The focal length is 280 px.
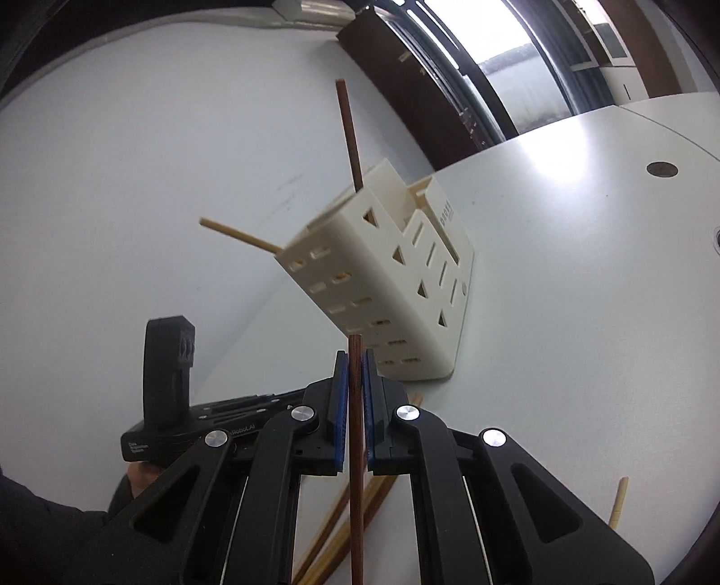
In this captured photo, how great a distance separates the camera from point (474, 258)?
330mm

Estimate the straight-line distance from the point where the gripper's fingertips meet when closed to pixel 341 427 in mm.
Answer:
53

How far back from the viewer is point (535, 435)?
0.135 meters

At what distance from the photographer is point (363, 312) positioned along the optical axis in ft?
0.661

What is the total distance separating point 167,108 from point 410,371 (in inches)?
49.00

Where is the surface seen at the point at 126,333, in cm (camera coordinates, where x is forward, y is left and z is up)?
(59.0, 69.3, -11.4)

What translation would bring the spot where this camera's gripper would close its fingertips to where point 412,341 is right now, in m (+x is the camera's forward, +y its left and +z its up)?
(0.076, -0.038, 0.001)

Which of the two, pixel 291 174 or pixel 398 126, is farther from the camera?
pixel 398 126

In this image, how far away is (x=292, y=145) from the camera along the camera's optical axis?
1.128 meters

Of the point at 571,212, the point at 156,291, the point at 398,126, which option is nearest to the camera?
the point at 571,212

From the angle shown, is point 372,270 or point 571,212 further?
point 571,212

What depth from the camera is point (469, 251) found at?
320mm

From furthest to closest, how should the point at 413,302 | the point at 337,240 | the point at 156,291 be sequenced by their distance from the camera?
the point at 156,291 → the point at 413,302 → the point at 337,240

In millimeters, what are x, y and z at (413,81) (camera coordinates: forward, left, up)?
(1599, -399, 1620)

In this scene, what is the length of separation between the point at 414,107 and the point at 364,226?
85.64 inches

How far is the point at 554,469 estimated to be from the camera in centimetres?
10.9

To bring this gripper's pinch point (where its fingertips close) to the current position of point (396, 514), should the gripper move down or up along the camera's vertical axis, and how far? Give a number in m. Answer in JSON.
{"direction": "down", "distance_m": 0.116}

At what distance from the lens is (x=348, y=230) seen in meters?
0.169

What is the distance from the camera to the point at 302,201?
1.129 metres

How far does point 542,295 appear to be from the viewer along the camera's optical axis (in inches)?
8.58

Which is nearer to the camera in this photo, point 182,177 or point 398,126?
point 182,177

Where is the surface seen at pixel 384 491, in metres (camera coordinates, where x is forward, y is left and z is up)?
(0.167, -0.017, -0.147)

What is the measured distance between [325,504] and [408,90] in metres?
2.340

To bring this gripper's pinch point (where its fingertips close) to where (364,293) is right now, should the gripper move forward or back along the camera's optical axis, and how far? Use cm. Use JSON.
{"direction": "forward", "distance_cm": 6.0}

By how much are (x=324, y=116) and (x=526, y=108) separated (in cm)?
236.2

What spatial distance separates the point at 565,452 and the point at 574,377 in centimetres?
5.6

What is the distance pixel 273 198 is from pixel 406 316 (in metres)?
1.006
